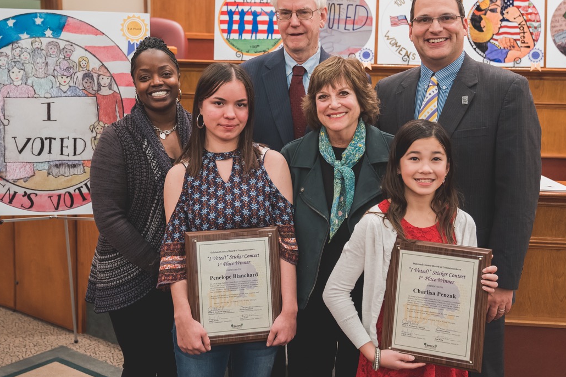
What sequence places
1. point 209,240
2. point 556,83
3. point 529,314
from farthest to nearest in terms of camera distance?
1. point 556,83
2. point 529,314
3. point 209,240

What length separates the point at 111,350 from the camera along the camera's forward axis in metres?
3.07

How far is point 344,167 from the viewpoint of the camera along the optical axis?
159 centimetres

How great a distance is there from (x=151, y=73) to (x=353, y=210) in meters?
0.80

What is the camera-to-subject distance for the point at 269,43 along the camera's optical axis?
4539mm

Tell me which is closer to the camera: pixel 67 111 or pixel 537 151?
pixel 537 151

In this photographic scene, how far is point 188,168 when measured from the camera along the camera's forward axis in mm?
1543

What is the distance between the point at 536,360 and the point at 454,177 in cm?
109

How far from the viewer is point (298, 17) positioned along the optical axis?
6.62 feet

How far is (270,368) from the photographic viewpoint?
1598 millimetres

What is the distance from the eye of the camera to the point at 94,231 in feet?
10.2

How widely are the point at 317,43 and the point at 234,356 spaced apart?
1203 millimetres

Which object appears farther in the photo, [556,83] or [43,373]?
[556,83]

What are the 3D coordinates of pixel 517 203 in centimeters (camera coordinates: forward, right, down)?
(165, 71, 4)

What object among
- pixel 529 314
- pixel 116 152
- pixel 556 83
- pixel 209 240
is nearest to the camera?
pixel 209 240

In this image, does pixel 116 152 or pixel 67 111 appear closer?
pixel 116 152

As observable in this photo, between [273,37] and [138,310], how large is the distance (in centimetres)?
319

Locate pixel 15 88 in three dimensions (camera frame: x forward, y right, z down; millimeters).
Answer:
(2415, -1182, -444)

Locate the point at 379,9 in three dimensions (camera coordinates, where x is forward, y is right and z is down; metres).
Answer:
(4.66, 0.84, -1.55)

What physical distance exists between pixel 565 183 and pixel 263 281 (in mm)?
1609

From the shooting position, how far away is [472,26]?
4636 mm

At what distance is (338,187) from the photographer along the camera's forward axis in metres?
1.60

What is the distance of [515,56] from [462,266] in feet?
11.8
